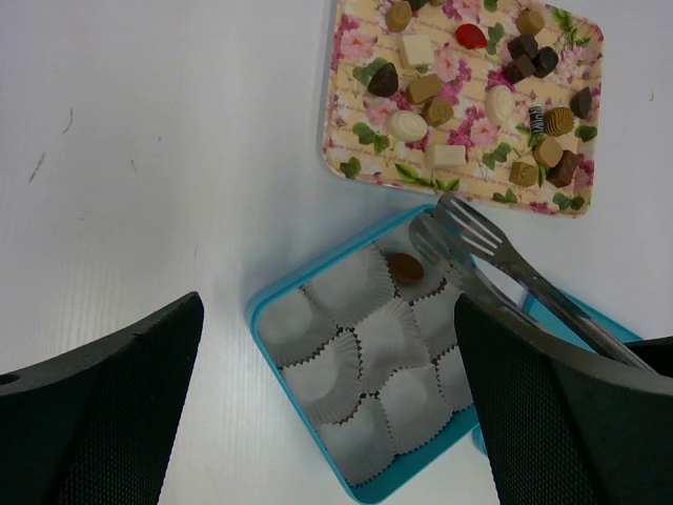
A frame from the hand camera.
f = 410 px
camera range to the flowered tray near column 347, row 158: 365 mm
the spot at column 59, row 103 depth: 301 mm
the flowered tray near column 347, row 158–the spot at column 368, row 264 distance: 95 mm
